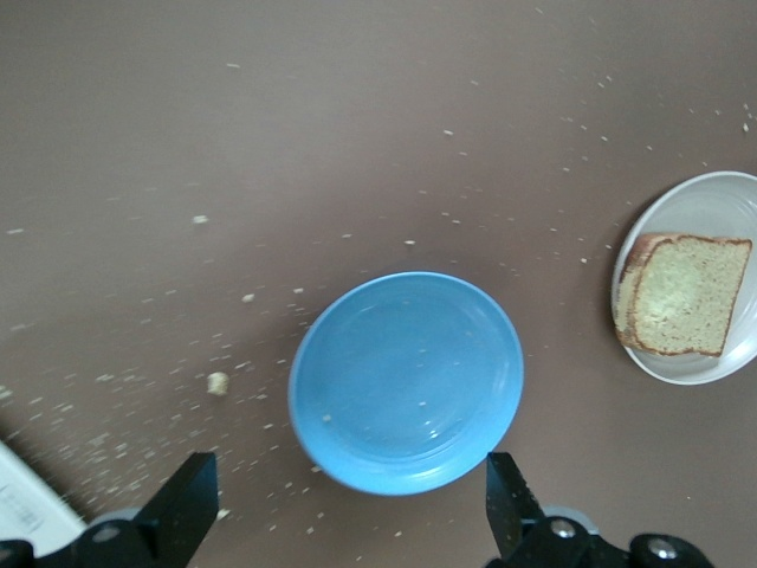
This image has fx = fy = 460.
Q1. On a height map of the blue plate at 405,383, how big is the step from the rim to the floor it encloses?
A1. 1.9cm

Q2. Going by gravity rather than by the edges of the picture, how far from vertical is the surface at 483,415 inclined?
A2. 64°

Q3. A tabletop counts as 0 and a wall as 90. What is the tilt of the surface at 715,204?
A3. 7°

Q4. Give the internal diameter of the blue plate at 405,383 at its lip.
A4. 18.9cm

